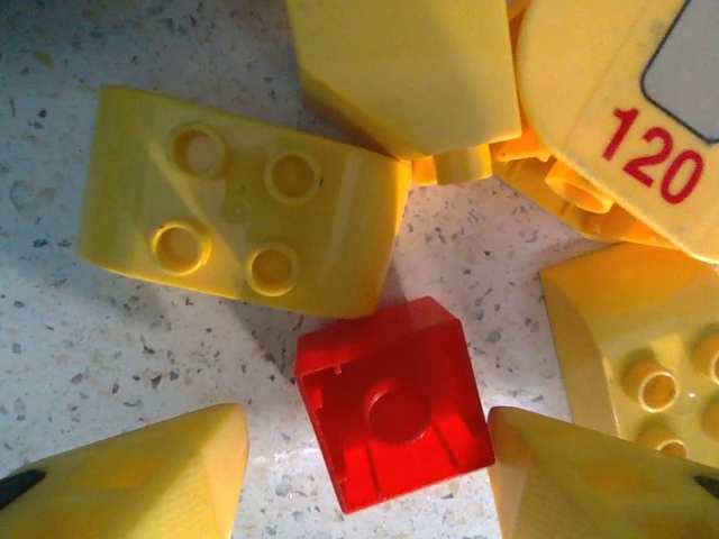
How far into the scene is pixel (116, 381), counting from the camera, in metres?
0.098 metres, roughly.
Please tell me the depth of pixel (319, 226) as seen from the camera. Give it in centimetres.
Its depth is about 7.8 centimetres.
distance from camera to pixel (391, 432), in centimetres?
The depth is 8.3 centimetres.
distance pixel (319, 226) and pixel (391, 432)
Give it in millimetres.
About 41 millimetres, straight-line.
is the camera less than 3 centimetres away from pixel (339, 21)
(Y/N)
N
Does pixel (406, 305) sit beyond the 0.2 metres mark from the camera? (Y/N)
N
